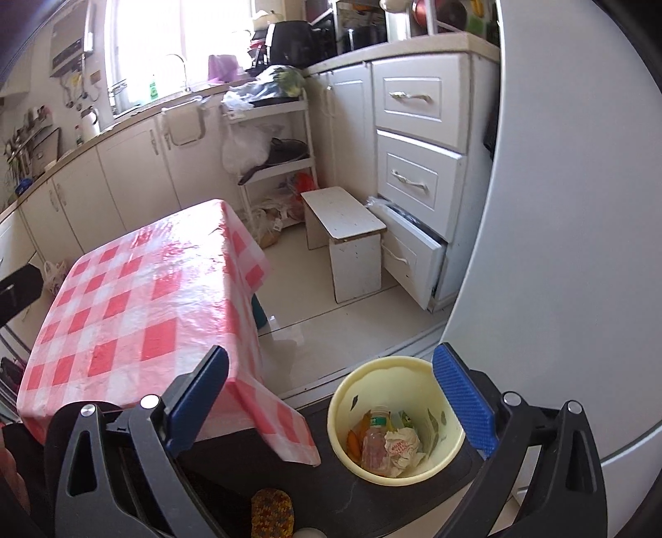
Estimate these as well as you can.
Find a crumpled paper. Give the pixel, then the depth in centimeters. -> (x=401, y=449), 41.4 cm
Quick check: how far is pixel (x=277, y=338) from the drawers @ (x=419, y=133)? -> 70.1 cm
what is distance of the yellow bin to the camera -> 49.3 cm
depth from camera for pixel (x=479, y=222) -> 55.4 cm
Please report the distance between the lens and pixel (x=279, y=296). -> 90.8 cm
